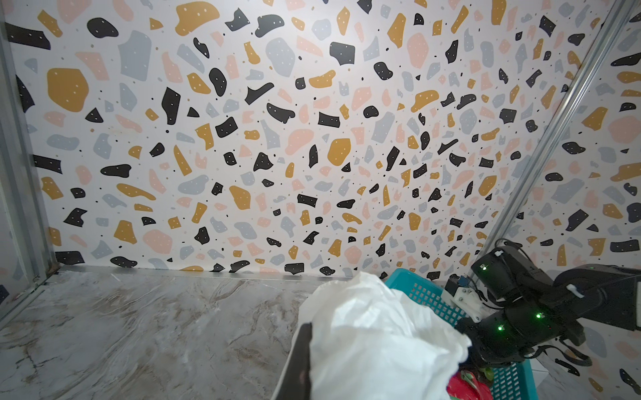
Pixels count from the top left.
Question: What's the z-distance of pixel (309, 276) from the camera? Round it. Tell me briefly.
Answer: About 65 cm.

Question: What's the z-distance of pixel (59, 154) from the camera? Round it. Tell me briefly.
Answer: About 41 cm.

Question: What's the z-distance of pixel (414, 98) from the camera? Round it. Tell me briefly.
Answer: About 54 cm.

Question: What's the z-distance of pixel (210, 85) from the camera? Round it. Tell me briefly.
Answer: About 42 cm.

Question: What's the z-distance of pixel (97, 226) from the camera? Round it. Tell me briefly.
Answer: About 47 cm.

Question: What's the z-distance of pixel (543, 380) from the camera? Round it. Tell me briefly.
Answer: About 51 cm.

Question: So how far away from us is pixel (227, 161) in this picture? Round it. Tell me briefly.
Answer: 48 cm from the camera.

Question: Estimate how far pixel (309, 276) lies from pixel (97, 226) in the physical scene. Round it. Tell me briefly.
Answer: The distance is about 50 cm.

